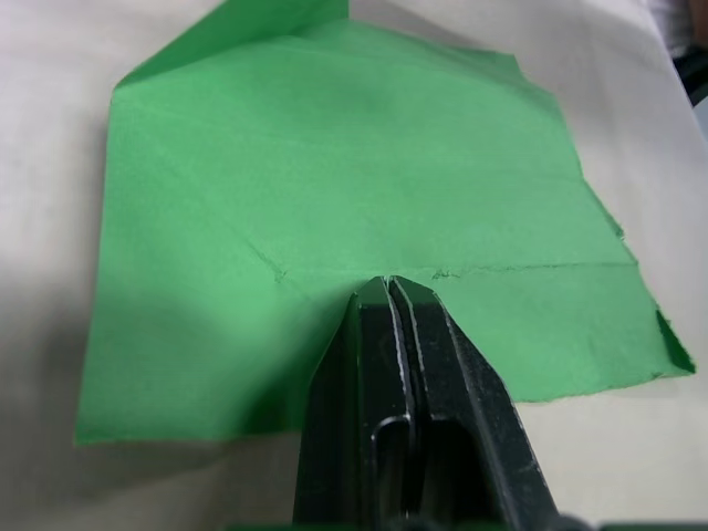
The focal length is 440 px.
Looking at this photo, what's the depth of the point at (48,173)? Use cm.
9.1 centimetres

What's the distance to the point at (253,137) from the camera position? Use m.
0.106 metres

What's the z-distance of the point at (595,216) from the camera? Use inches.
5.4 inches

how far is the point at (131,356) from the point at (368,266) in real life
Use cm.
5.3 centimetres

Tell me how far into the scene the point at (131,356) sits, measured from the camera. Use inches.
3.0 inches

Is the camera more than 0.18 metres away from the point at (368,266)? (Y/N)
N

